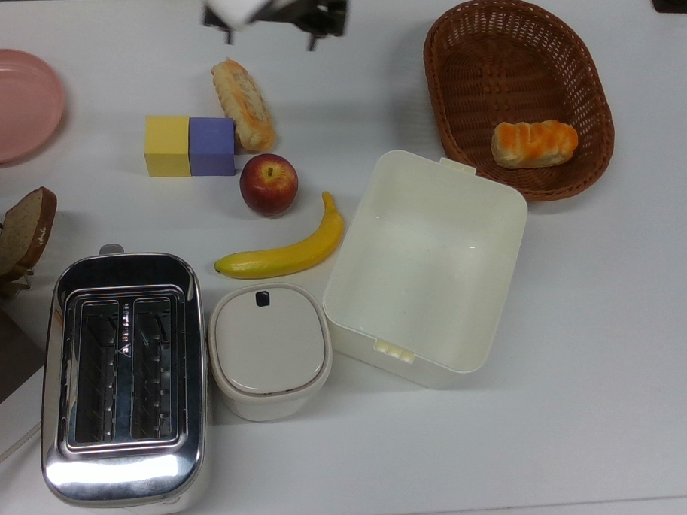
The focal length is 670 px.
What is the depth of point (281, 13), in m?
0.625
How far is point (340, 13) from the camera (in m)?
0.669
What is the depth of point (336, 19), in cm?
68.1
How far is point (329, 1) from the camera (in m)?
0.662
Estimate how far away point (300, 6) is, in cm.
62.1
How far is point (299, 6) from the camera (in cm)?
62.0
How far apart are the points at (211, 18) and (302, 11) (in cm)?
10.9
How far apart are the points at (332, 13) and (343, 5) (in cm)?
1.7
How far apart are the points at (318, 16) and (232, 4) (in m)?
0.188
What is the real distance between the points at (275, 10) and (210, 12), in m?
0.089
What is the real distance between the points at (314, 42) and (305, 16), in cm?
4.4
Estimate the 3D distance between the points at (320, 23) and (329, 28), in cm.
1.1
